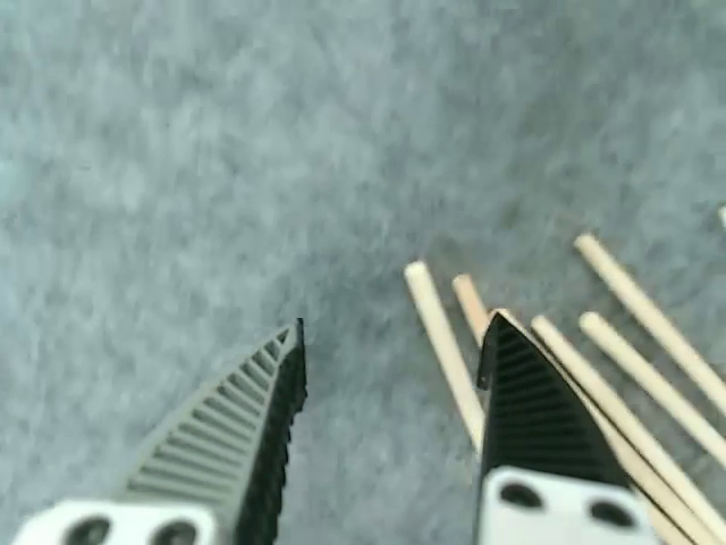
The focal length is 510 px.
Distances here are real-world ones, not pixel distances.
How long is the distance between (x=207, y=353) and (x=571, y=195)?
0.342 ft

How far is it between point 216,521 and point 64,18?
0.371ft

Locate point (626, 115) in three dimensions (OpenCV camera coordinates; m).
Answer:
(0.069, -0.042, 0.135)

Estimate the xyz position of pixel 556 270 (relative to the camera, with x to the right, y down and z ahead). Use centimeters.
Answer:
(5.3, -0.1, 14.0)

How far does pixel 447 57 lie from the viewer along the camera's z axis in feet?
0.420

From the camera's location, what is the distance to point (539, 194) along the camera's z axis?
0.136 m

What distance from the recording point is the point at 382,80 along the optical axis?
0.126 metres

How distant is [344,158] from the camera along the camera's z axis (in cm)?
12.7

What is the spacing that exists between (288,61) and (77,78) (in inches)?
1.90

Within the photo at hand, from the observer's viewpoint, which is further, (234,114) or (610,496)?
(234,114)

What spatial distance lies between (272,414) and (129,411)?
5.5 cm

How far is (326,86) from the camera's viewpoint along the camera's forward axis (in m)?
0.124

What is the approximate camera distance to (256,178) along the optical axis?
4.92 inches

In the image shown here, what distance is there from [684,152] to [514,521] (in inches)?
4.56

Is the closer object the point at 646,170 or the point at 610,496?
the point at 610,496

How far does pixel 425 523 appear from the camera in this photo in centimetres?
14.3

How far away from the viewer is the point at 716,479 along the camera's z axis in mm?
151

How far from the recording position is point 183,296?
5.05 inches

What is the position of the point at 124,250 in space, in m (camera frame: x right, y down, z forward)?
(-0.058, -0.006, 0.125)

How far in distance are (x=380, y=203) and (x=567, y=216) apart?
0.051 metres
